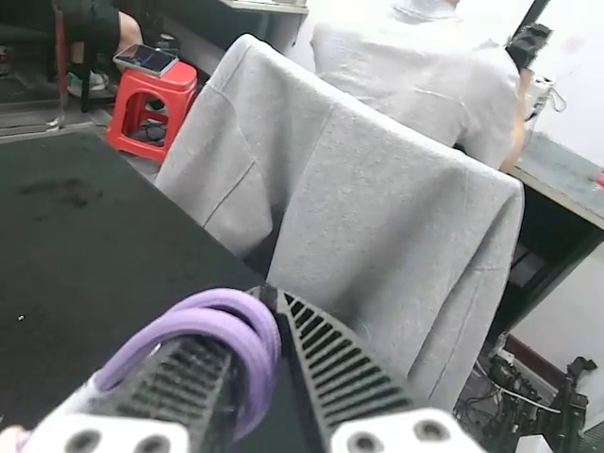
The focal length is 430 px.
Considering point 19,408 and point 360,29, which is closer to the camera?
point 19,408

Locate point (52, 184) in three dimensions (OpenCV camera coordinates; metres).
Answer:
(-0.343, -0.053, 0.605)

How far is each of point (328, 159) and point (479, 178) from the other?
0.639 feet

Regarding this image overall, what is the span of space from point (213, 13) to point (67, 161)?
203.4 cm

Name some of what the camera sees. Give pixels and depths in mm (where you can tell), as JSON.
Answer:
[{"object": "grey cloth", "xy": [377, 216], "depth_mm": 584}, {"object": "bench", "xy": [84, 245], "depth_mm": 538}, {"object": "strap", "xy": [218, 315]}, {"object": "red stool", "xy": [150, 100]}]

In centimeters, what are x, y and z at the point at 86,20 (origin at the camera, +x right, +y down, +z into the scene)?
(-84.6, -81.6, 172.8)

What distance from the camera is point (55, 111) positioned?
1908 millimetres

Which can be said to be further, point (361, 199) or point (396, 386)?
point (361, 199)

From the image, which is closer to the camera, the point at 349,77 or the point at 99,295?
the point at 99,295

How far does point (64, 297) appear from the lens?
1.551ft

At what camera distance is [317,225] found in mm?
623

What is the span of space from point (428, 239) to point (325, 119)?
8.43 inches

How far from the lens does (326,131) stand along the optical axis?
57.8cm

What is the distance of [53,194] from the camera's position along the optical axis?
589 mm

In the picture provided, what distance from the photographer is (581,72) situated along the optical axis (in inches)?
62.27

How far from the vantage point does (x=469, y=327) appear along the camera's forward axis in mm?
607

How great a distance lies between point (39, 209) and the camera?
0.56 metres

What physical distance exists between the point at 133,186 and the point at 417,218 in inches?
16.69
